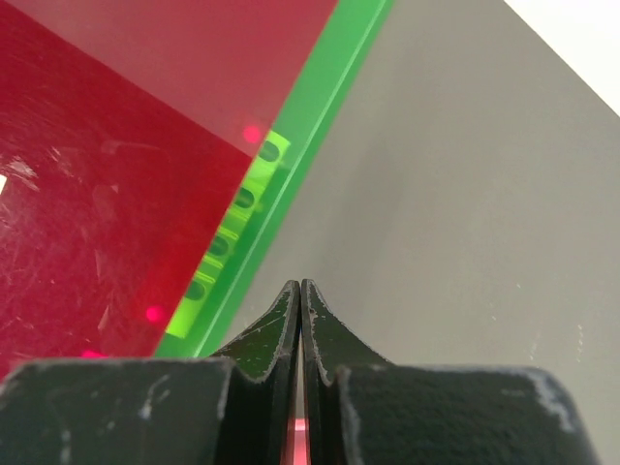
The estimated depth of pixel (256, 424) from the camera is 1.8 in.
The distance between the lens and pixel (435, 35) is 8.3 in.
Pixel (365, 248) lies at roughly 8.2 in from the camera.
